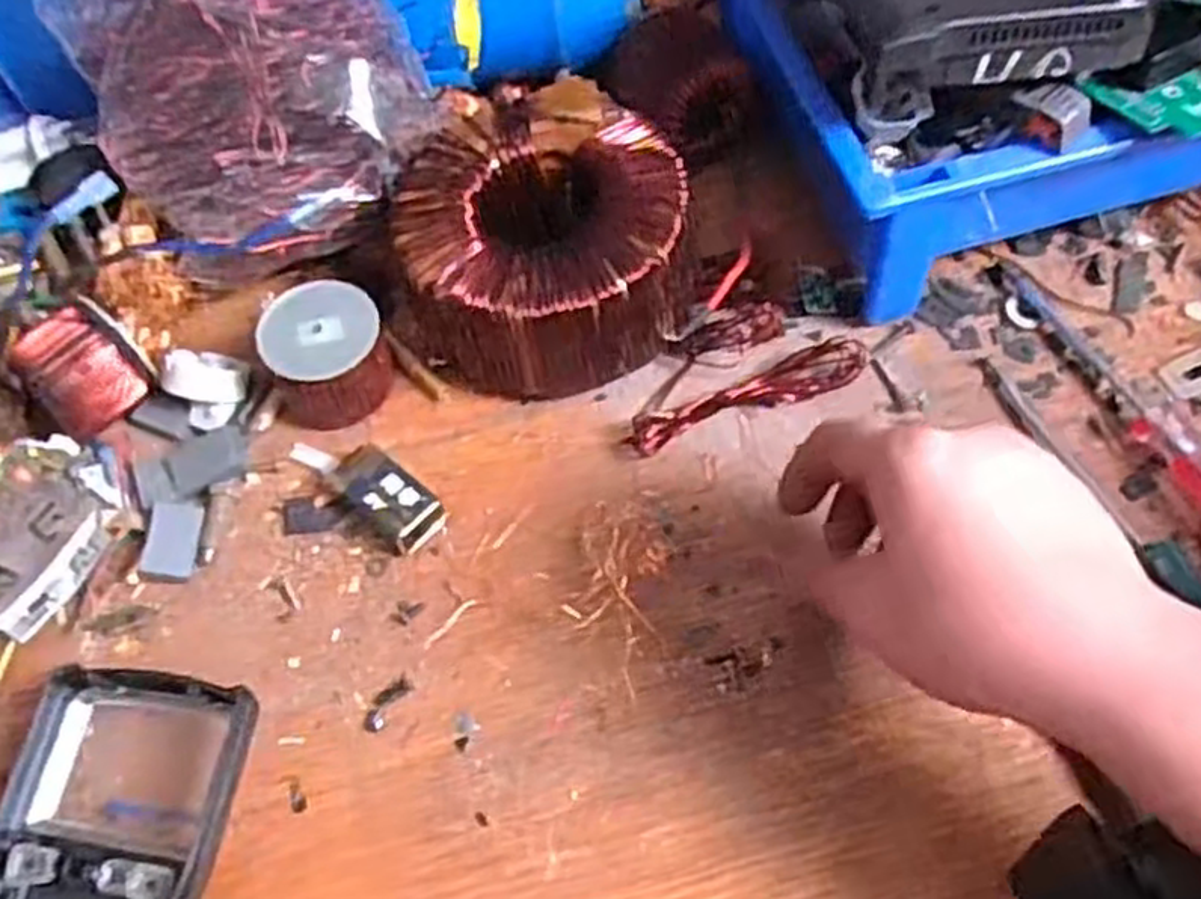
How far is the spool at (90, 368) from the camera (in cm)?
45.8
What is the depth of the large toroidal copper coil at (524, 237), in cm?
46.2
